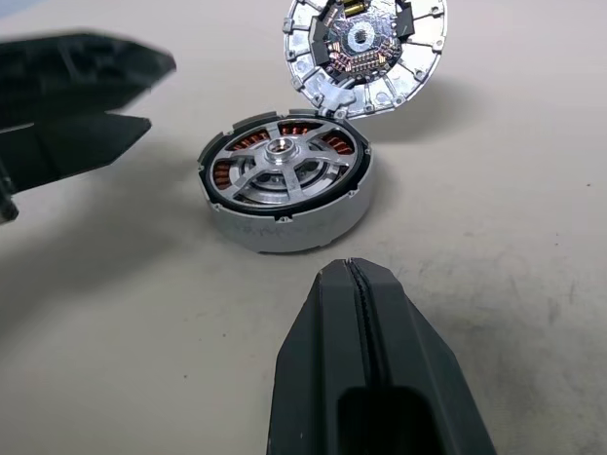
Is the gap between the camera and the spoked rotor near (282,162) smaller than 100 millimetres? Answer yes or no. No
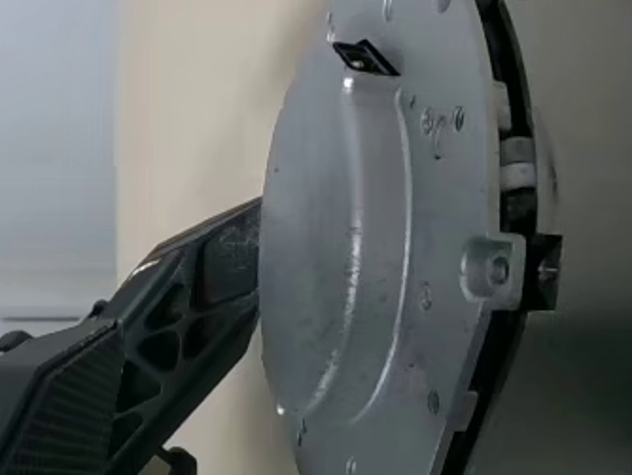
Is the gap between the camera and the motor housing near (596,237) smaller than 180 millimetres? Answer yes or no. Yes
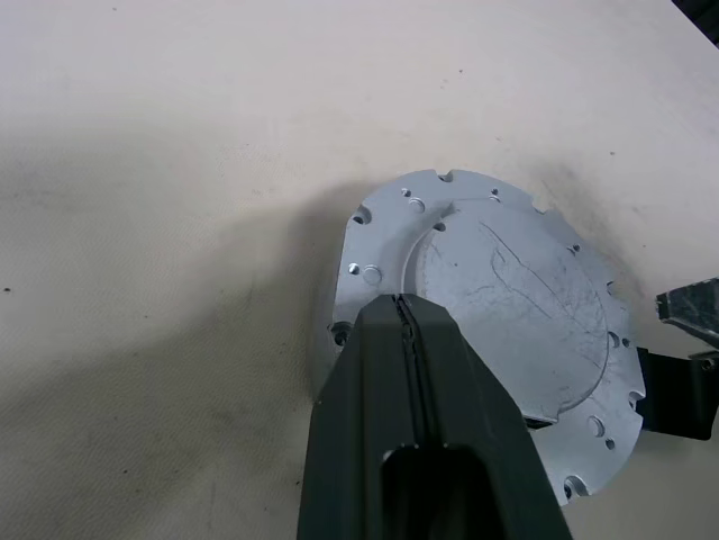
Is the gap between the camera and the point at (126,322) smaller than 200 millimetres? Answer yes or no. Yes
